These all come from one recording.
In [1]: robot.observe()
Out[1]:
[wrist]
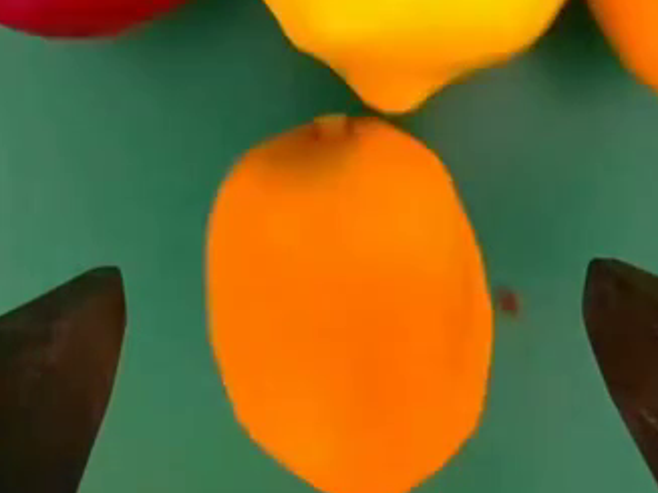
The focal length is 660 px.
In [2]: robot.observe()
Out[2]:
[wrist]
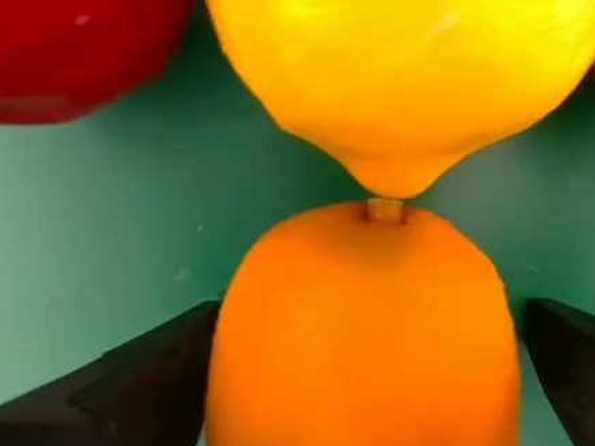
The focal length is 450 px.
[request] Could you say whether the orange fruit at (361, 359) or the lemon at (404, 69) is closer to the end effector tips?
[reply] The orange fruit.
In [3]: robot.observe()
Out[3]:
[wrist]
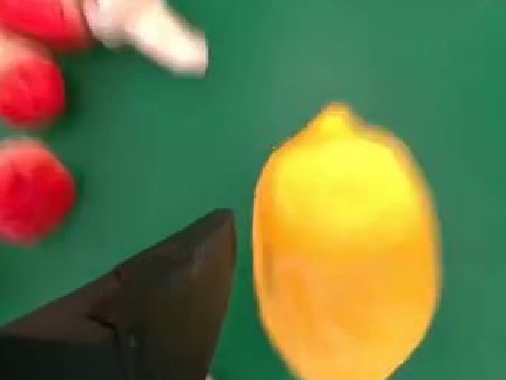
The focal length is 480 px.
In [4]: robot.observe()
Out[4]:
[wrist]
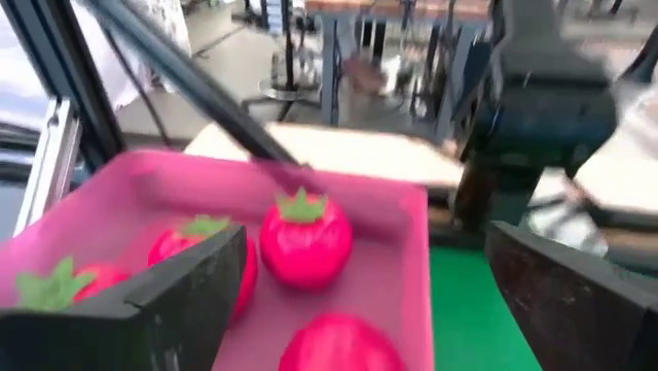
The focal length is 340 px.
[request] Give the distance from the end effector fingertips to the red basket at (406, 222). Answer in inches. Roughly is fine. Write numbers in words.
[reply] Six inches.
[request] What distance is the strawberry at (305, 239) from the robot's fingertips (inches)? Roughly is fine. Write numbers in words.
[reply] Five inches.
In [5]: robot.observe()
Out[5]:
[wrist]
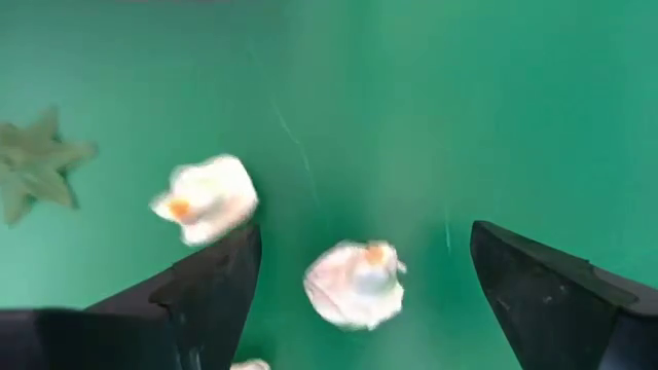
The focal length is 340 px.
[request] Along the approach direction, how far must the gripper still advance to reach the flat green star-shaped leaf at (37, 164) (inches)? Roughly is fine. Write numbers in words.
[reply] One inch.
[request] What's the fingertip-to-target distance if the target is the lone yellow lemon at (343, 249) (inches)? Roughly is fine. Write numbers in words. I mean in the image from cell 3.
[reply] One inch.
